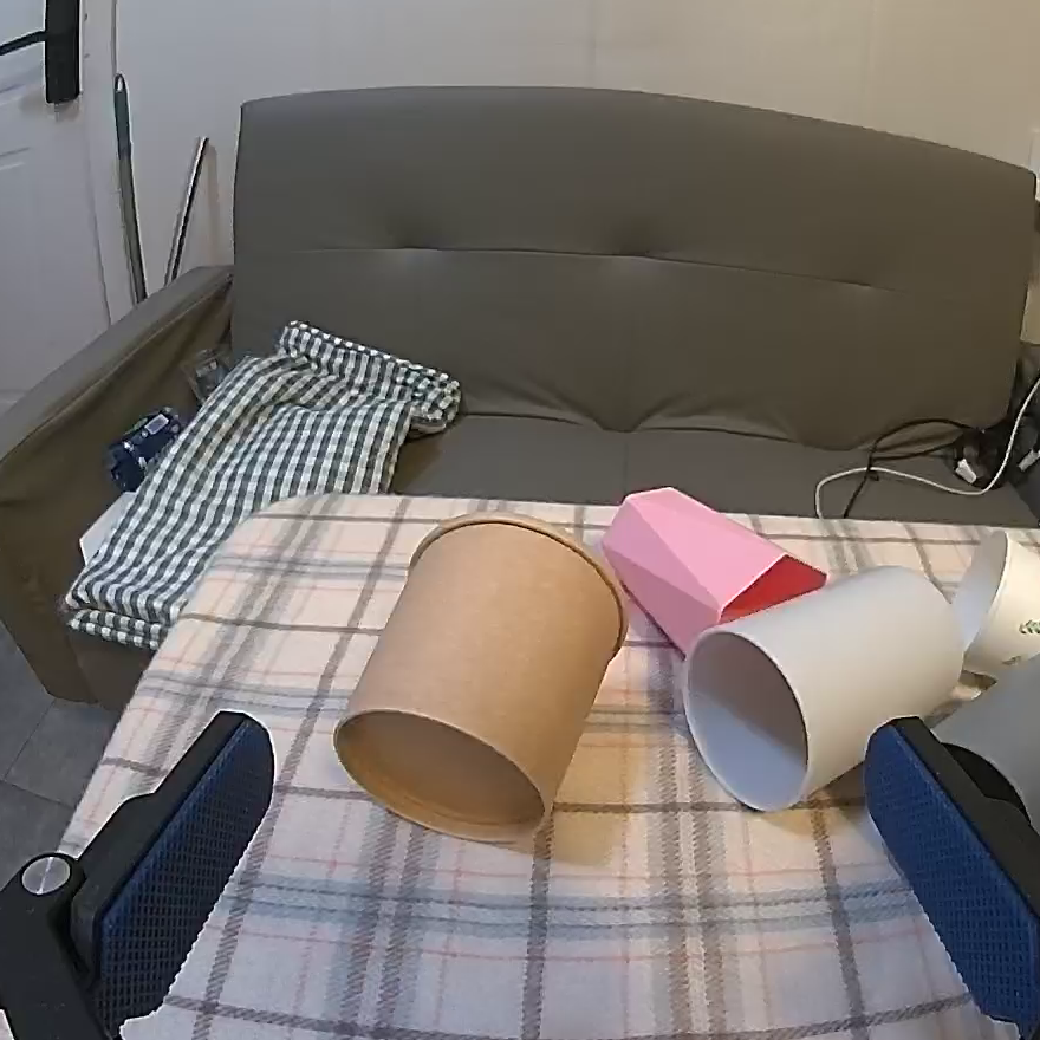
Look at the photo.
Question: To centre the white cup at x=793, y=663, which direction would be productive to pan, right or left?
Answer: right

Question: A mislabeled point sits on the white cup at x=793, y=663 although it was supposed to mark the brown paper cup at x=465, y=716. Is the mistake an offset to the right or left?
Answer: right

